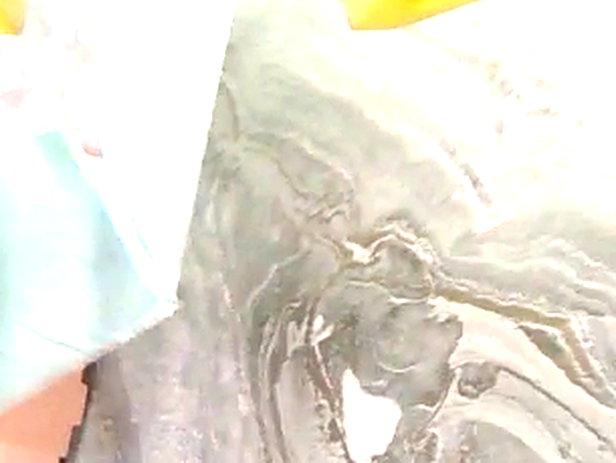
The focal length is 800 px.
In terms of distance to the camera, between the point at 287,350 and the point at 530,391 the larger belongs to the point at 287,350.
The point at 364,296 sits 7.0 inches from the camera.
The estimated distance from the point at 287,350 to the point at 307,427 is 0.9 inches.
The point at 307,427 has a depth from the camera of 7.5 inches.
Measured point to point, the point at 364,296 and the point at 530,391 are 2.0 inches apart.
